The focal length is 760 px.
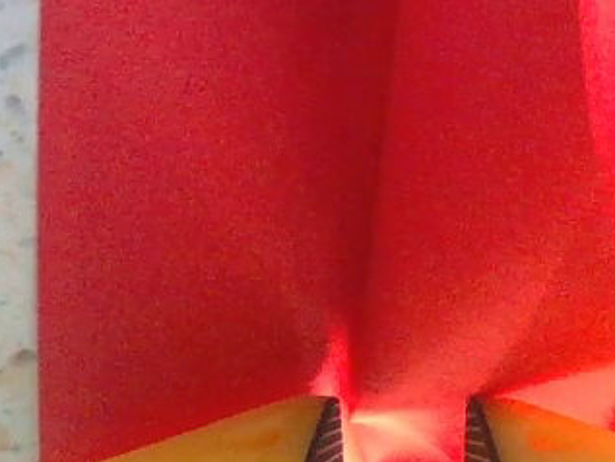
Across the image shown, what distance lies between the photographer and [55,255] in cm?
7.2

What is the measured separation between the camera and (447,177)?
0.282 feet

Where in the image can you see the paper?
(356, 78)

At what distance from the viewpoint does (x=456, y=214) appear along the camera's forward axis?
3.50 inches

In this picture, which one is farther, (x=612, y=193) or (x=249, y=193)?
(x=612, y=193)

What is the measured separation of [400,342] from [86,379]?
0.036m

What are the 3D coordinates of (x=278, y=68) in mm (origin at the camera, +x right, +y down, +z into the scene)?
(-3, -15, 70)

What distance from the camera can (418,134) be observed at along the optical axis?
0.269 ft

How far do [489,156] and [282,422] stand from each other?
0.038 meters

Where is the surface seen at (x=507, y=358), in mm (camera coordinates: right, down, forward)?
(27, 17, 103)

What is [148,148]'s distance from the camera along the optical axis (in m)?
0.070

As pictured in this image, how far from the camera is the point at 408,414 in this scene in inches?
3.92

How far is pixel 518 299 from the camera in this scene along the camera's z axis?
10.0cm

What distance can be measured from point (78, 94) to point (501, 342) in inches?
2.52

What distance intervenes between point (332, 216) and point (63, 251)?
2.7cm

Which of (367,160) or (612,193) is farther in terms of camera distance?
(612,193)

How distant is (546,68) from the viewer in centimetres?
8.5

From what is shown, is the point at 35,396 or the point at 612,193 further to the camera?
the point at 612,193
